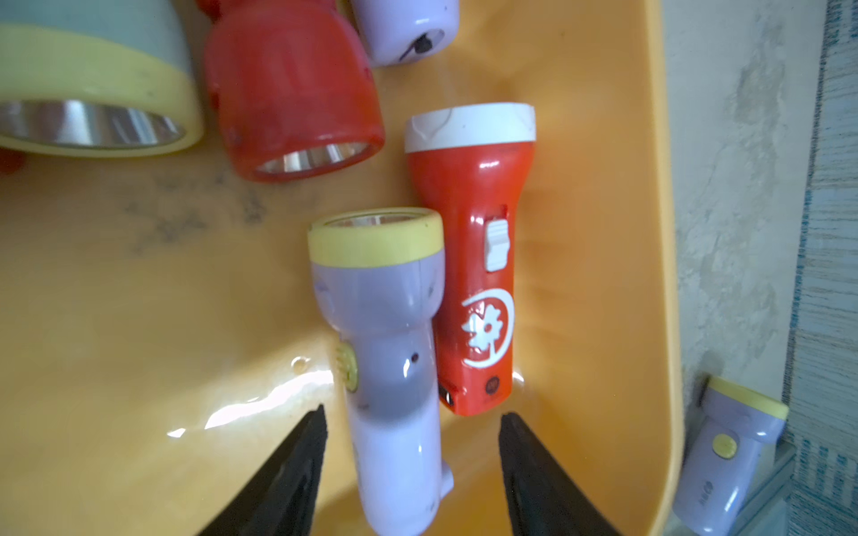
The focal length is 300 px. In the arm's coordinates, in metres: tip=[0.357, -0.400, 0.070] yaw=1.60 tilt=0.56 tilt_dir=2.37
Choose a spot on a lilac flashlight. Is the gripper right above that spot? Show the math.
Lilac flashlight: at (384, 352)
Where the gripper would land: (404, 411)
Gap right in the picture: about -0.007 m
Gap up in the picture: about 0.022 m
Picture right, in the arm's axes = (cos(yaw), sin(yaw)) = (cos(1.60), sin(1.60)) = (-0.029, 1.000)
Picture up, in the arm's axes = (-sin(yaw), cos(yaw)) = (-1.000, -0.029)
Move = gap right * picture right + gap up * picture up = -0.007 * (-0.029, 1.000) + 0.022 * (-1.000, -0.029) = (-0.022, -0.008) m
New position = tip + move = (0.357, -0.400) + (-0.022, -0.008) = (0.335, -0.408) m
Distance to move = sqrt((-0.022)^2 + (-0.008)^2) = 0.023 m
Lined up (within 0.02 m)? 0.023 >= 0.02, so no
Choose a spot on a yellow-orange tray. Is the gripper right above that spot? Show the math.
Yellow-orange tray: at (603, 232)
Where the gripper would land: (404, 411)
Gap right in the picture: about 0.069 m
Gap up in the picture: about 0.059 m
Picture right, in the arm's axes = (cos(yaw), sin(yaw)) = (cos(1.60), sin(1.60)) = (-0.029, 1.000)
Picture up, in the arm's axes = (-sin(yaw), cos(yaw)) = (-1.000, -0.029)
Move = gap right * picture right + gap up * picture up = 0.069 * (-0.029, 1.000) + 0.059 * (-1.000, -0.029) = (-0.061, 0.067) m
New position = tip + move = (0.357, -0.400) + (-0.061, 0.067) = (0.296, -0.333) m
Distance to move = sqrt((-0.061)^2 + 0.067^2) = 0.091 m
Lined up (within 0.02 m)? 0.091 >= 0.02, so no
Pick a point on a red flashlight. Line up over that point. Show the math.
Red flashlight: at (478, 287)
Where the gripper would land: (404, 411)
Gap right in the picture: about 0.031 m
Gap up in the picture: about 0.039 m
Picture right, in the arm's axes = (cos(yaw), sin(yaw)) = (cos(1.60), sin(1.60)) = (-0.029, 1.000)
Picture up, in the arm's axes = (-sin(yaw), cos(yaw)) = (-1.000, -0.029)
Move = gap right * picture right + gap up * picture up = 0.031 * (-0.029, 1.000) + 0.039 * (-1.000, -0.029) = (-0.040, 0.030) m
New position = tip + move = (0.357, -0.400) + (-0.040, 0.030) = (0.317, -0.370) m
Distance to move = sqrt((-0.040)^2 + 0.030^2) = 0.050 m
Lined up before the move (within 0.02 m)? 0.050 >= 0.02, so no
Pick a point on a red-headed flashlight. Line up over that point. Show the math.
Red-headed flashlight: at (288, 92)
Where the gripper would land: (404, 411)
Gap right in the picture: about -0.034 m
Gap up in the picture: about 0.091 m
Picture right, in the arm's axes = (cos(yaw), sin(yaw)) = (cos(1.60), sin(1.60)) = (-0.029, 1.000)
Picture up, in the arm's axes = (-sin(yaw), cos(yaw)) = (-1.000, -0.029)
Move = gap right * picture right + gap up * picture up = -0.034 * (-0.029, 1.000) + 0.091 * (-1.000, -0.029) = (-0.090, -0.037) m
New position = tip + move = (0.357, -0.400) + (-0.090, -0.037) = (0.267, -0.437) m
Distance to move = sqrt((-0.090)^2 + (-0.037)^2) = 0.097 m
Lined up before the move (within 0.02 m)? 0.097 >= 0.02, so no
